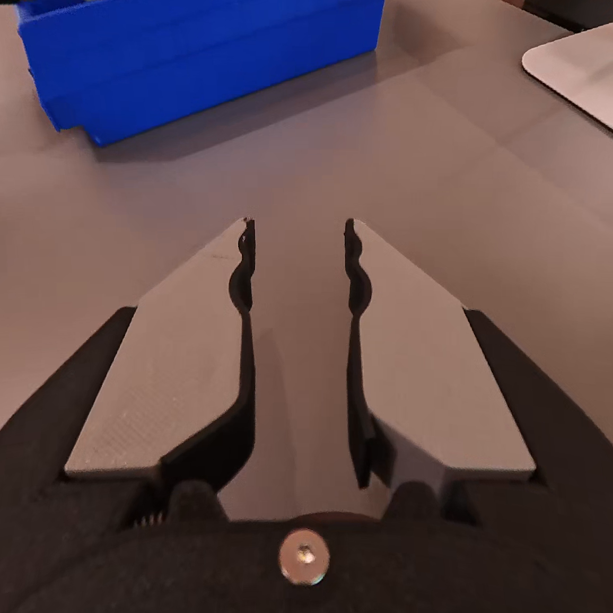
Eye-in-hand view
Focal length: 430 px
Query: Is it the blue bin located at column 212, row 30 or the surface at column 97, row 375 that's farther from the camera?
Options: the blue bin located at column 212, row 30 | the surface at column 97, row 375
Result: the blue bin located at column 212, row 30
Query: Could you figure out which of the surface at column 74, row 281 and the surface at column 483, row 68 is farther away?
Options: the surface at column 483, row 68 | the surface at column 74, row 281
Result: the surface at column 483, row 68
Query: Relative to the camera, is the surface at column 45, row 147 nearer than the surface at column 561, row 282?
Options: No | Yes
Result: No
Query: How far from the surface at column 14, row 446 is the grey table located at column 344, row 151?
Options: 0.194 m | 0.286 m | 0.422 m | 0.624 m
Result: 0.286 m
